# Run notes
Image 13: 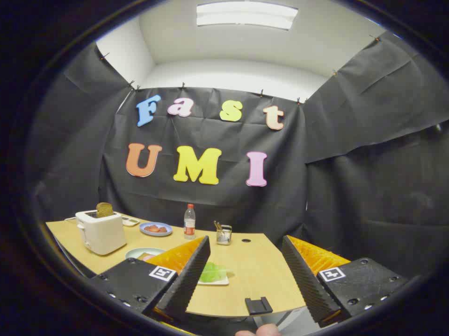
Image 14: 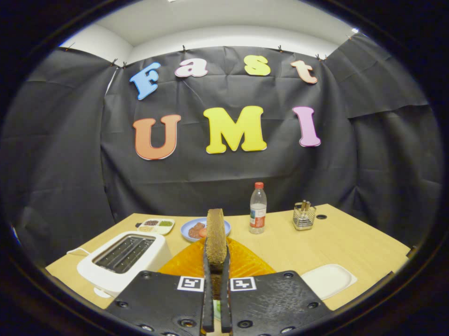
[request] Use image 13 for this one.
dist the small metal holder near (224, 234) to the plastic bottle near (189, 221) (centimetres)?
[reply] 20.0
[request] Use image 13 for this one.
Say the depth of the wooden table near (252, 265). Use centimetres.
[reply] 47.7
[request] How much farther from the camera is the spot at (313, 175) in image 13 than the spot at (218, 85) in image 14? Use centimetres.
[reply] 16.9
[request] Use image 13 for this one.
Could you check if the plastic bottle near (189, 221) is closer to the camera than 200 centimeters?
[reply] Yes
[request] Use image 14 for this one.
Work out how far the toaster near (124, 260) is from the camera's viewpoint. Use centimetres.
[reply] 16.5
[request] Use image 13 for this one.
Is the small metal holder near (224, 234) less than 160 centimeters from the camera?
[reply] Yes
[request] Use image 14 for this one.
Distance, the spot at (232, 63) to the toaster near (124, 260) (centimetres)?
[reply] 127.4
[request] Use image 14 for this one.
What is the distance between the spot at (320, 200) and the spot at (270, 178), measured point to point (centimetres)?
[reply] 43.8
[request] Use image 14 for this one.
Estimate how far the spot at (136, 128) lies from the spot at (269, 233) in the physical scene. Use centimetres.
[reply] 102.5
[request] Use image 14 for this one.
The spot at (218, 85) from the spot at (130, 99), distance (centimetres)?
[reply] 65.6
